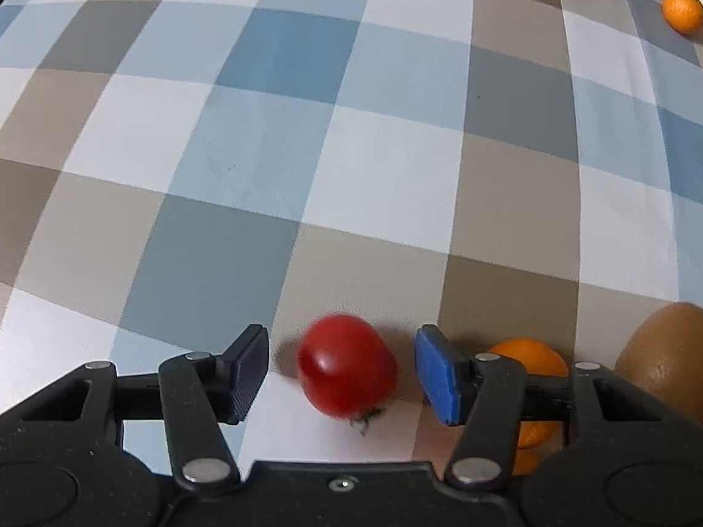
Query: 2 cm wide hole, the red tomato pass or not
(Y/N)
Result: N.
